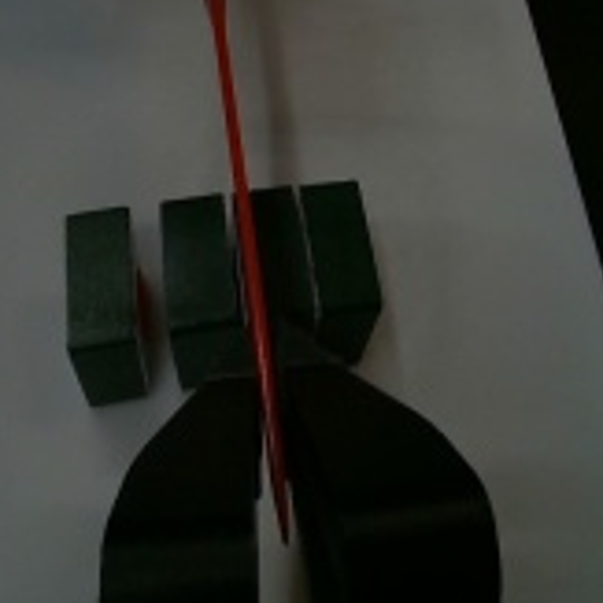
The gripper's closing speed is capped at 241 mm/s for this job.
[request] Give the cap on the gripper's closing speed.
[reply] 241 mm/s
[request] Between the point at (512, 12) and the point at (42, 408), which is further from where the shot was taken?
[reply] the point at (512, 12)
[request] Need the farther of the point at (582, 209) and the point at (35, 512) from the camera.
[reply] the point at (582, 209)
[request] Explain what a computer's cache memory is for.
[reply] It keeps frequently used data close to the processor so it can be reached faster.
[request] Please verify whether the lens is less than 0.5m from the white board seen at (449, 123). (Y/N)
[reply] Y
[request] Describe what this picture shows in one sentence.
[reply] A dark two-fingered gripper and a thin red stick are seen over a row of four dark green blocks on a pale surface in dim light.
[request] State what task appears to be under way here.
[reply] The gripper seems to be holding a thin red stick near a row of blocks, perhaps to place it or push them with it.
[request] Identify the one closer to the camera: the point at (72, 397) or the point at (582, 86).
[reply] the point at (72, 397)
